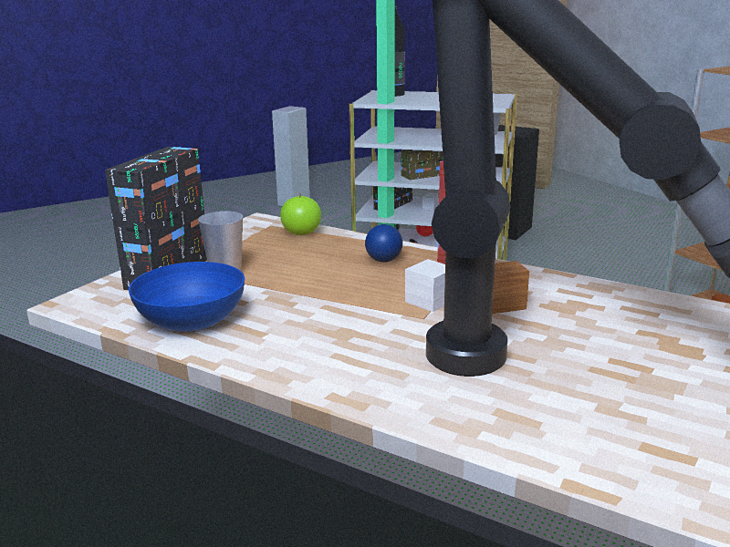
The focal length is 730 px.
Operator: So how far away from us is the ball @ (383,242) in this picture in centimetres? No need to be exact.
Robot: 126
Operator: So how far away from us is the bowl @ (187,292) in this picture in centimetres? No need to be exact.
Robot: 114
Operator: So how far away from us is pixel (126,222) in this picture in centimetres? No need to be exact.
Robot: 115
Operator: So how far away from us is the cup @ (223,237) in this picture in centimetres? No need to be exact.
Robot: 119
